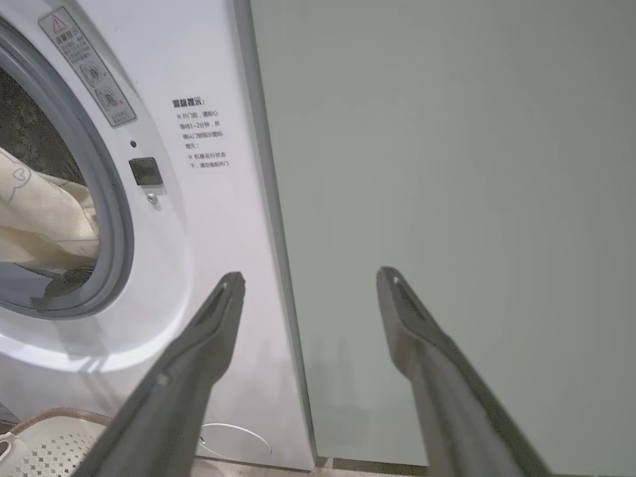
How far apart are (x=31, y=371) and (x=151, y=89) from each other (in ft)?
1.507

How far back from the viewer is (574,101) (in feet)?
0.620

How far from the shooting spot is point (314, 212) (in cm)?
24.4

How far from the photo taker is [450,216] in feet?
0.770

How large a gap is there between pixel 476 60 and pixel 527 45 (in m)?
0.028

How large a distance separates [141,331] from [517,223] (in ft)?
1.292

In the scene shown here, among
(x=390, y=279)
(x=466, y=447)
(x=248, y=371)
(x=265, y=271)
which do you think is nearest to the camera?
(x=466, y=447)

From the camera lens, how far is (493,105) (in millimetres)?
194

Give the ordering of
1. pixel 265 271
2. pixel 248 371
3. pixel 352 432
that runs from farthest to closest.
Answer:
pixel 352 432
pixel 248 371
pixel 265 271

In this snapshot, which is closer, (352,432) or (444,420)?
(444,420)

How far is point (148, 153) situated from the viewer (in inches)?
9.91

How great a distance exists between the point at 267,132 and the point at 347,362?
0.235m

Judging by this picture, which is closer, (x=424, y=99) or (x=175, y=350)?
(x=175, y=350)

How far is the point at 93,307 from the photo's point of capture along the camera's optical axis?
1.199 feet

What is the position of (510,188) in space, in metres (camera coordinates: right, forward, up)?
(0.130, 0.220, 0.034)

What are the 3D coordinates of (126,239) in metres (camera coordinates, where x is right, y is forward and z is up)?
(-0.183, 0.305, -0.001)

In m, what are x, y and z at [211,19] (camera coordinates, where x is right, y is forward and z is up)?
(-0.062, 0.184, 0.128)

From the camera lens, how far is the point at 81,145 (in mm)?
251

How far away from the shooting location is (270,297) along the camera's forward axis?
295 millimetres

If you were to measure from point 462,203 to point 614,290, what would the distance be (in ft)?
0.506

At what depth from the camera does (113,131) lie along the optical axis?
0.805 feet

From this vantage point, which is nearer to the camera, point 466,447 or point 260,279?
point 466,447

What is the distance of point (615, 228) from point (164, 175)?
34.3 centimetres
